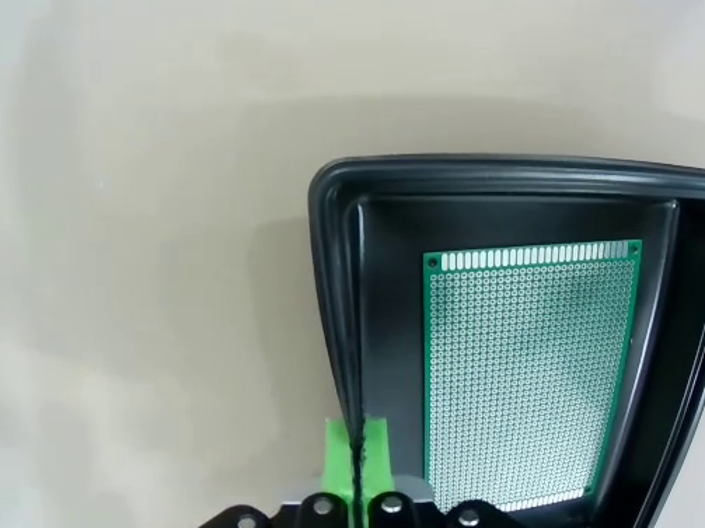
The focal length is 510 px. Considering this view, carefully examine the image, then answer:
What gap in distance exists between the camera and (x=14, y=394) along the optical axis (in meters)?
0.167

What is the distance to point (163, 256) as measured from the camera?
0.154 m

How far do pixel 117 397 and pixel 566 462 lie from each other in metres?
0.184

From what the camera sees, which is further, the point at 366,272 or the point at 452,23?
the point at 366,272

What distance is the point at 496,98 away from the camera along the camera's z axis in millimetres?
143

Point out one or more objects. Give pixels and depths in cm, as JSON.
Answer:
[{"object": "green BCB", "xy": [527, 371], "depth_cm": 17.3}]

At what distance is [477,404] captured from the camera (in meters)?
0.176

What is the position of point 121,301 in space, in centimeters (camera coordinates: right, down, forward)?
(-7.8, 1.2, 15.8)

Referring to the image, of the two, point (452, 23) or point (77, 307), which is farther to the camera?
point (77, 307)

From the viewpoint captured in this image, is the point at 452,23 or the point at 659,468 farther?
the point at 659,468

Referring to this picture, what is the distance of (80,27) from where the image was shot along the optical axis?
12.8 centimetres

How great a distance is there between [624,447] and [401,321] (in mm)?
120

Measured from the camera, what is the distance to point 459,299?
0.161 meters

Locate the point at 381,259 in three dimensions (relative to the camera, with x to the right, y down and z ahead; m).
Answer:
(0.009, -0.001, 0.155)

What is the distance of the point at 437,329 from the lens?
0.165m

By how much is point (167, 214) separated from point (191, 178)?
0.014m

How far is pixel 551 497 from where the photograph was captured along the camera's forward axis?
0.193m

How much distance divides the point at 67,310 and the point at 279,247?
80 mm
